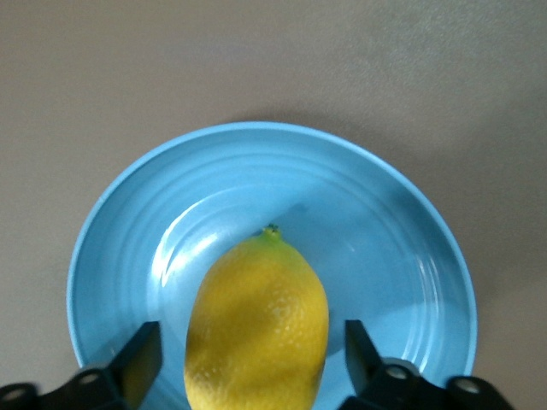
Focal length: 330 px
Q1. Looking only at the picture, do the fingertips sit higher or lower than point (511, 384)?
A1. Higher.

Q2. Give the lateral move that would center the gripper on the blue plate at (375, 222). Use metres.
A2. Right: 0.057 m.

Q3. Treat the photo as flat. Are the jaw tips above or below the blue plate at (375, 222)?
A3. Below.

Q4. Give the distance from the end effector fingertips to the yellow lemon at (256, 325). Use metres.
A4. 0.041 m.

